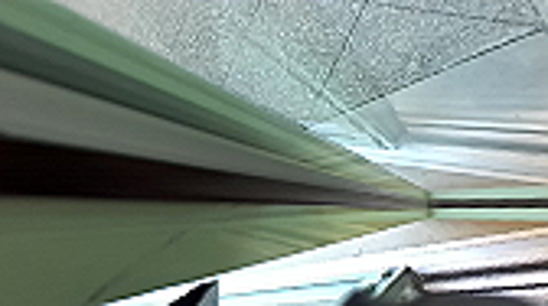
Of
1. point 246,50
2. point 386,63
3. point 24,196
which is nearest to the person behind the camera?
point 24,196

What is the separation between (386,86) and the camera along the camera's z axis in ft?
3.251

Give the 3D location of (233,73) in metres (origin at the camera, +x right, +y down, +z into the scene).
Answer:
(-0.179, -0.360, 1.322)

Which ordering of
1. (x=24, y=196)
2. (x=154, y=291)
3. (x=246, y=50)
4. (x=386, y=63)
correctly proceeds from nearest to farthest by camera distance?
1. (x=24, y=196)
2. (x=154, y=291)
3. (x=386, y=63)
4. (x=246, y=50)

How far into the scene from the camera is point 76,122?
0.351ft

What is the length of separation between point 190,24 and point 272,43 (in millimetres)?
526

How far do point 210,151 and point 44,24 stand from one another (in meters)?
0.084

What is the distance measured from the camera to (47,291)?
0.093m

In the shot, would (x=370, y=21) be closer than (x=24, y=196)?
No

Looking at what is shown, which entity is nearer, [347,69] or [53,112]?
[53,112]

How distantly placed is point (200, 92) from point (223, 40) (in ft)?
4.298

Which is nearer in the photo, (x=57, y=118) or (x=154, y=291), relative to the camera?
(x=57, y=118)

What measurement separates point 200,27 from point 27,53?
149.0cm

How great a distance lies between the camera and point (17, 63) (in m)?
0.101

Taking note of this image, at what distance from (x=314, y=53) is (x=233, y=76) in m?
0.387

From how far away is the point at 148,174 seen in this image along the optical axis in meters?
0.127

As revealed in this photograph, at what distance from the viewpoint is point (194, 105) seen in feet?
0.501

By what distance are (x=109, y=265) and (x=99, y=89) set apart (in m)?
0.069

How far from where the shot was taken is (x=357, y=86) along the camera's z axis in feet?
3.424

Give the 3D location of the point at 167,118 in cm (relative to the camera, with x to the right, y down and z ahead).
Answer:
(-5.1, -1.7, 14.2)

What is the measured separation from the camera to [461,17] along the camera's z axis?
34.26 inches

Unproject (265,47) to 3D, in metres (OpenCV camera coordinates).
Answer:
(-0.031, -0.445, 1.233)

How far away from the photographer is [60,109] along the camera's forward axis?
0.348ft
